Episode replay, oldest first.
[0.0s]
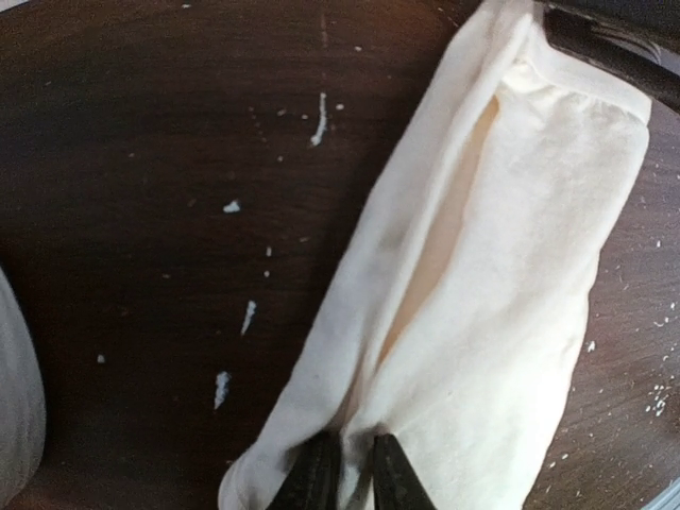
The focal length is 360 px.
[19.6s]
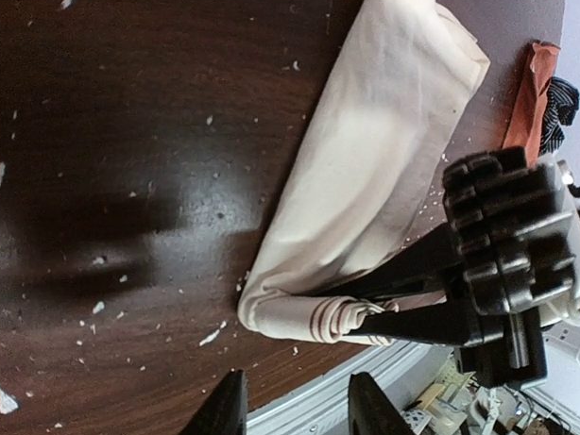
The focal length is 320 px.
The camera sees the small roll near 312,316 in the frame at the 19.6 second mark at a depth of 128 mm.
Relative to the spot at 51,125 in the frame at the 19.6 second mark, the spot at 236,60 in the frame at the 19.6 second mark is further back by 27 mm.
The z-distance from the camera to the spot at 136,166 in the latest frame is 91 mm.
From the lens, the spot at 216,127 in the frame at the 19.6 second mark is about 103 mm away.
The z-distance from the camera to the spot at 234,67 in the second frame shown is 97 mm.
